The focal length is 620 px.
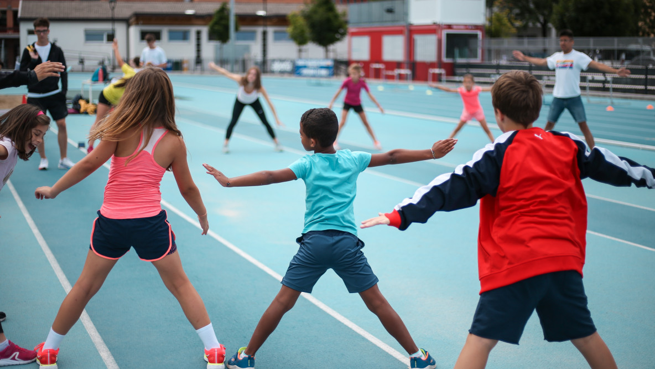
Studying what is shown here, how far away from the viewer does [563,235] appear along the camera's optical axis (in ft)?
9.40

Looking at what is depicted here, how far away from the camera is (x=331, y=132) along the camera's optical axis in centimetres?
361

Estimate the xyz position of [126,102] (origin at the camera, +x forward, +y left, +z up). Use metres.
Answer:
(3.57, 1.15, 0.47)

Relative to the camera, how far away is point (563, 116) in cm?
2219

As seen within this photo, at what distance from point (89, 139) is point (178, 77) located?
4494cm

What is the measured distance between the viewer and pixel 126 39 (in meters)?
60.6

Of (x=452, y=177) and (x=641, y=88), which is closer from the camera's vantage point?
(x=452, y=177)

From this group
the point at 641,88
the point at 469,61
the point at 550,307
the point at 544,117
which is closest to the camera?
the point at 550,307

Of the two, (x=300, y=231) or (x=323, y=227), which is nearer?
(x=323, y=227)

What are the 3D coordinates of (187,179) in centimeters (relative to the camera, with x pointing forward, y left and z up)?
(367, 83, 3)

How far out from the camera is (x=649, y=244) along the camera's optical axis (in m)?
6.73

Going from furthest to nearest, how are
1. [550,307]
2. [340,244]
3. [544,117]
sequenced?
[544,117]
[340,244]
[550,307]

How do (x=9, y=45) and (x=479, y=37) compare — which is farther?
(x=479, y=37)

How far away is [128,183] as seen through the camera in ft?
11.6

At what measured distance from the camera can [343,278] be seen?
3.66 m

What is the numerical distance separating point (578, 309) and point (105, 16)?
130 feet

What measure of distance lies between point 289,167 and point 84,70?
37291 millimetres

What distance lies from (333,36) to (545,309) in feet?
152

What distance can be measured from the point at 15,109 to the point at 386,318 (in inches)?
106

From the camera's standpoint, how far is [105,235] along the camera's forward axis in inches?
140

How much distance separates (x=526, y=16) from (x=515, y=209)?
179 feet

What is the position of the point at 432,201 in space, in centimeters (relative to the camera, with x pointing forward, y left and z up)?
(294, -50, -8)

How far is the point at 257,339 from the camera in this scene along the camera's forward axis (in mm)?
3727
